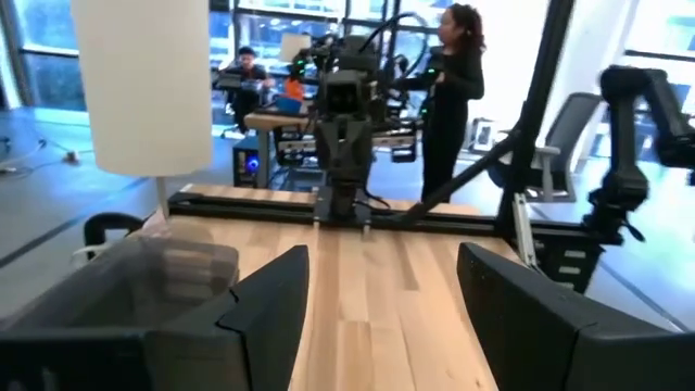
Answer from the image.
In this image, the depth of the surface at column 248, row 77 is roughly 420.7 cm.
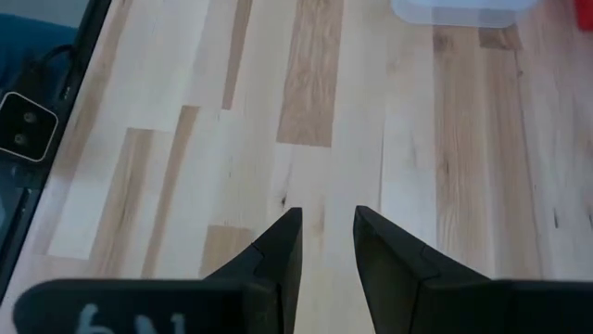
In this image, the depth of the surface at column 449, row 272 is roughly 6.1 cm.
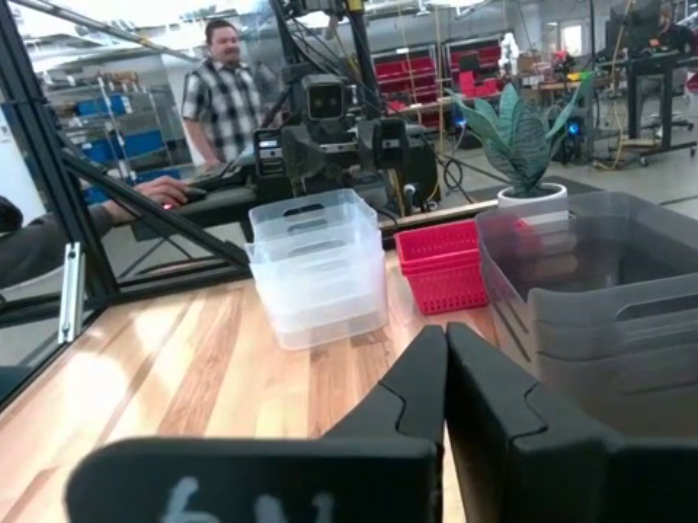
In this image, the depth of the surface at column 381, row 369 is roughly 45.2 cm.
